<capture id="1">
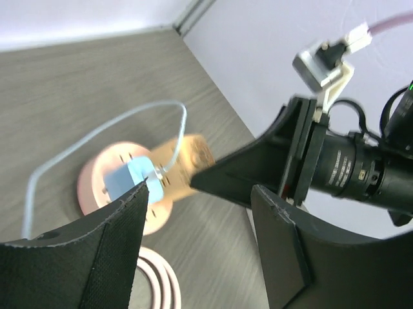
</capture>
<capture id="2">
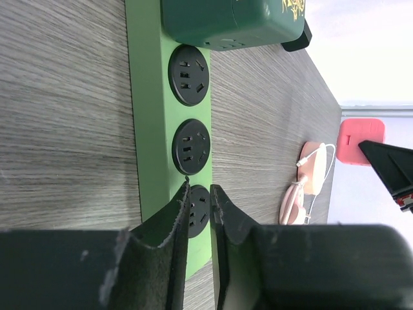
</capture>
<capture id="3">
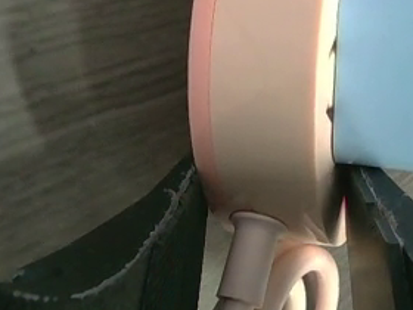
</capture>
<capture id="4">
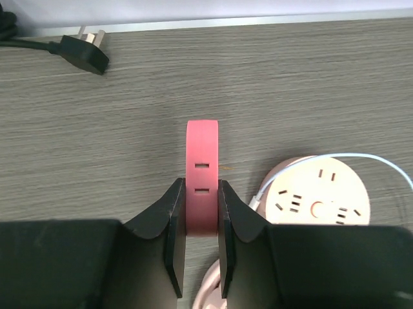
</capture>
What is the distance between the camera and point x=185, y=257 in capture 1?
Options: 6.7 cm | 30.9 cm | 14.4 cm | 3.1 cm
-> 30.9 cm
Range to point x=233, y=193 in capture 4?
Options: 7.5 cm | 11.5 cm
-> 11.5 cm
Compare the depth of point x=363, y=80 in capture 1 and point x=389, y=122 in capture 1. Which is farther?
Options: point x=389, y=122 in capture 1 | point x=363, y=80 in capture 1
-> point x=363, y=80 in capture 1
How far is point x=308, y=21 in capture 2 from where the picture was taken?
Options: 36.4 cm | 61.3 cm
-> 36.4 cm
